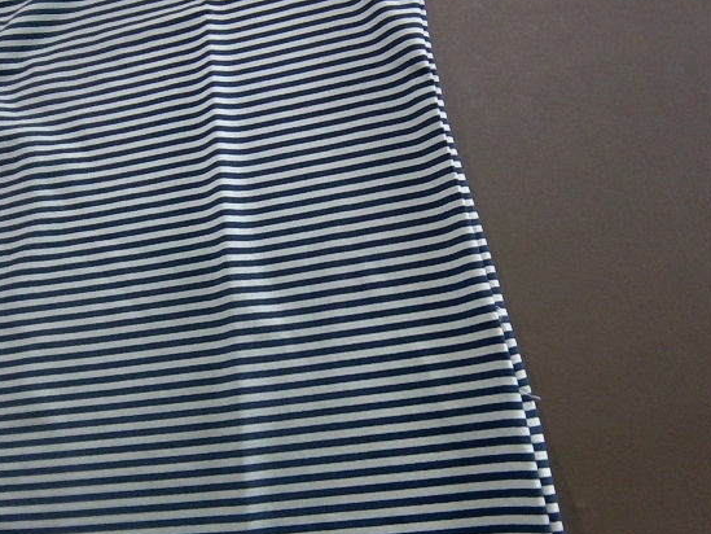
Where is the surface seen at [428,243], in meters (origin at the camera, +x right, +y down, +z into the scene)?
(0.032, -0.010, 0.262)

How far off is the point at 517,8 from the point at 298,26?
0.107 meters

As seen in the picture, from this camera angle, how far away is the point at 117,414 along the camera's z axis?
10.40 inches

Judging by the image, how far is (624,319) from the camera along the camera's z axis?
0.792ft

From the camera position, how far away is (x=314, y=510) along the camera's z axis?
0.784ft

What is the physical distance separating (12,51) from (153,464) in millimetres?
241

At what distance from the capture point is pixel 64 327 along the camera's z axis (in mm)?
280

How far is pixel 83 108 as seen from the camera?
31.6 centimetres

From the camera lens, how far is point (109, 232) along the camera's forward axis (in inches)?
11.44

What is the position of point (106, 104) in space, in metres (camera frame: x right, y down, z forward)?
(-0.130, -0.085, 0.314)

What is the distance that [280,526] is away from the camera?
239 millimetres

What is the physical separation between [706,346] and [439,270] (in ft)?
0.351

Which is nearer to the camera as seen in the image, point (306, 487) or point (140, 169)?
point (306, 487)

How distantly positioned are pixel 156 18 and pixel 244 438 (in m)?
0.227

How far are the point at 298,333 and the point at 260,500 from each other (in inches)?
2.77

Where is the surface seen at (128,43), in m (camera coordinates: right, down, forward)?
(-0.122, -0.120, 0.322)

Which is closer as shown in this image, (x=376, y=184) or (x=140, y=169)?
(x=376, y=184)

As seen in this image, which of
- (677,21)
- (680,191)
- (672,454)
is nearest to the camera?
(672,454)

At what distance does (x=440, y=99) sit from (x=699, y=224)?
0.399 ft

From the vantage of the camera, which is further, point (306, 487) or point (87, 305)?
point (87, 305)

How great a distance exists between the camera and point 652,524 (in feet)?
0.724

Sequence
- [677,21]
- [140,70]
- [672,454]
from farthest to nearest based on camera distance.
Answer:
[140,70], [677,21], [672,454]

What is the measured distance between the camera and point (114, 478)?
0.256 m
